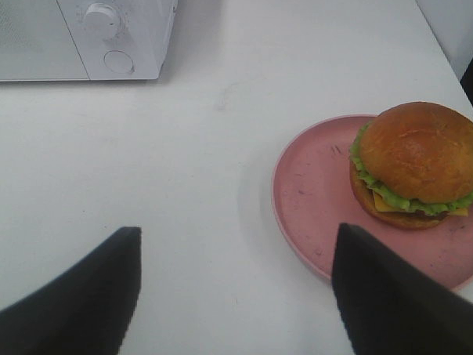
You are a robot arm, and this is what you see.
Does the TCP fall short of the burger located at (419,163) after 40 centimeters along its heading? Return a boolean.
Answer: False
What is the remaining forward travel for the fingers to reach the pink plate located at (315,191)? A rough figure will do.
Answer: Around 27 centimeters
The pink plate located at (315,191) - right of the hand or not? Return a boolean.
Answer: True
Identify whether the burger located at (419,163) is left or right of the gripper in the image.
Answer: Right
